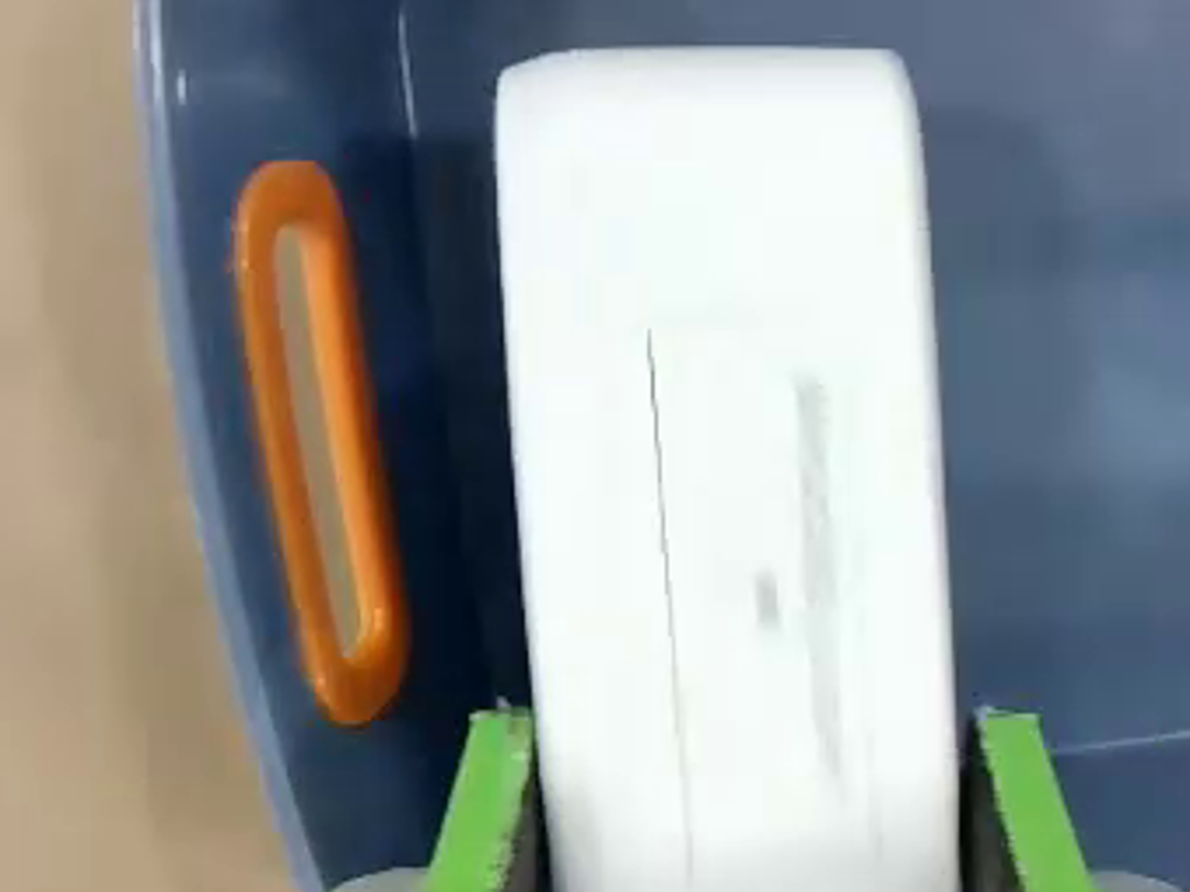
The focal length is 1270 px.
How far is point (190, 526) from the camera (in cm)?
25.2
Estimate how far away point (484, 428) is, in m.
0.233
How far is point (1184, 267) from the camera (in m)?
0.228
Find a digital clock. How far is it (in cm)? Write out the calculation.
Pixel: (729, 547)
Edges: (521, 593), (948, 568)
Size in pixels = sqrt((948 - 521)^2 + (593 - 568)^2) = 428 px
Physical size: about 4.5 cm
Distance from the camera = focal length * physical size / size in pixels = 1270 * 4.5 / 428 = 13.4 cm
